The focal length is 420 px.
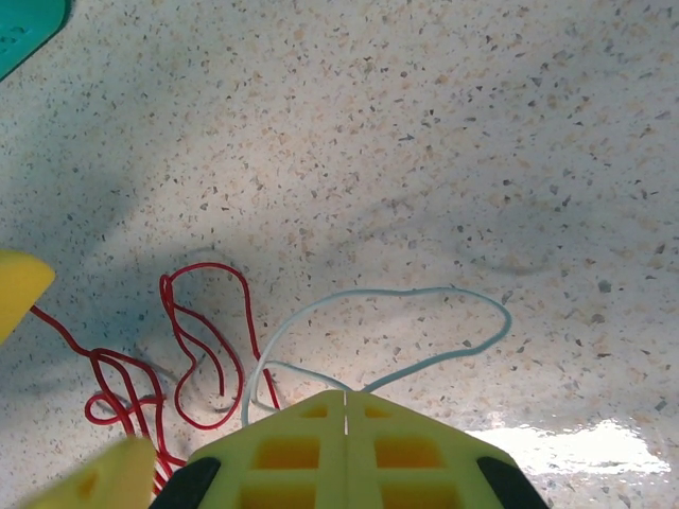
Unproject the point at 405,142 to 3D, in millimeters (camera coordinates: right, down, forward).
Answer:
(23, -42, 149)

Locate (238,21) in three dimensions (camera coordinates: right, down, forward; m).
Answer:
(-0.044, -0.101, 0.175)

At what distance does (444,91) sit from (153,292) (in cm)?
16.2

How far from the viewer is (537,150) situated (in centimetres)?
13.2

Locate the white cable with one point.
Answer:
(403, 290)

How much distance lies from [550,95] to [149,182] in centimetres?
17.6

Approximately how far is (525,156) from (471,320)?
5.7 cm

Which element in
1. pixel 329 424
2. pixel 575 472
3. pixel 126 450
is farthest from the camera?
pixel 575 472

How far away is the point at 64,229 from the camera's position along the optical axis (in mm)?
232

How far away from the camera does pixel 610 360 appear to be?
12.7cm

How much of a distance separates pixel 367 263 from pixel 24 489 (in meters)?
0.28

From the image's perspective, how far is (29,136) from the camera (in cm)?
23.9

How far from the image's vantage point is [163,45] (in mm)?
192

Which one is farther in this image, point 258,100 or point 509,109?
point 258,100

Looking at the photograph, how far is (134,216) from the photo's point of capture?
208mm

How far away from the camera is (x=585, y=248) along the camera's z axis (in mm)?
128

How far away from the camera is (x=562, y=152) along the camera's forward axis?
0.423 feet

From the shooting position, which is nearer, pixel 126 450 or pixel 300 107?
pixel 126 450
